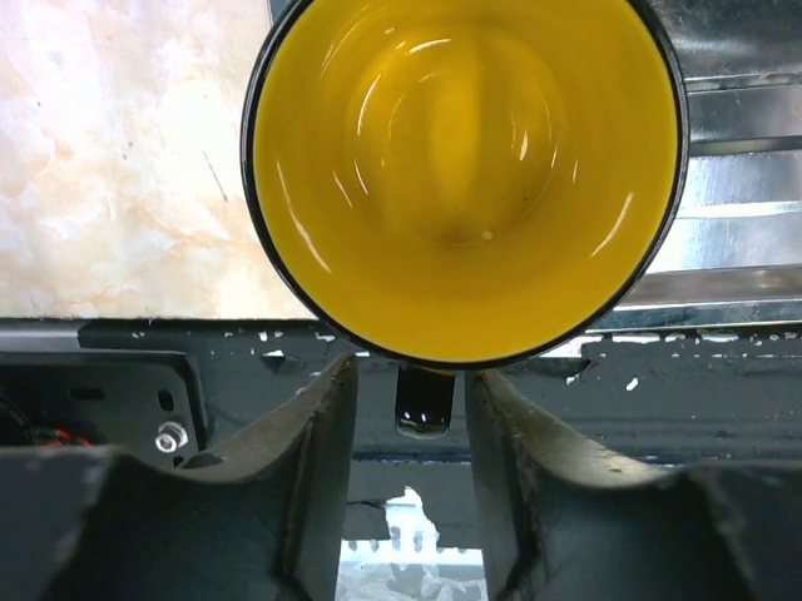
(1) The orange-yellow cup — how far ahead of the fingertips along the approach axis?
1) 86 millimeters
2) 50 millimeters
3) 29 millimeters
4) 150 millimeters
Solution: 2
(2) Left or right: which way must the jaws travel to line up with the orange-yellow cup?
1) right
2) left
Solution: 1
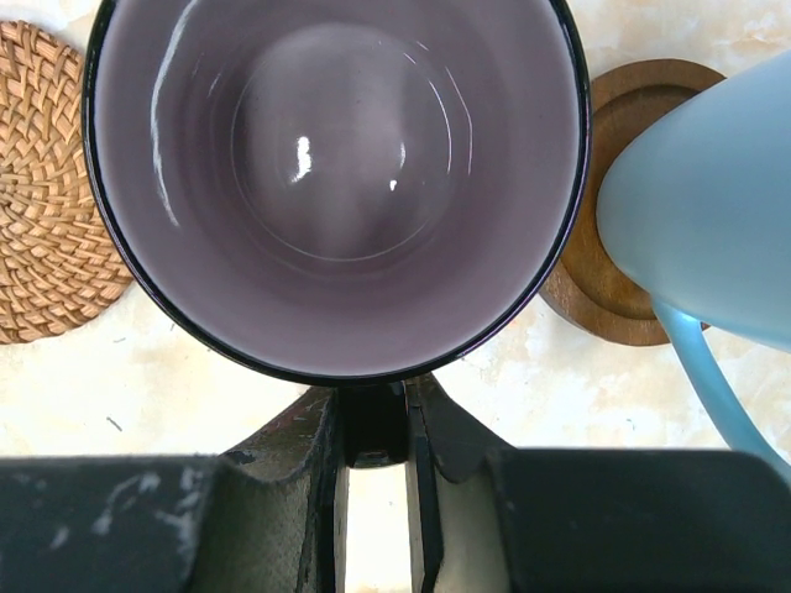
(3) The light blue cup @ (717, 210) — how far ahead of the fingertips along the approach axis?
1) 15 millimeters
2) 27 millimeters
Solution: 1
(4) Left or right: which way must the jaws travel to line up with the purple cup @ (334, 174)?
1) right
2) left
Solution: 2
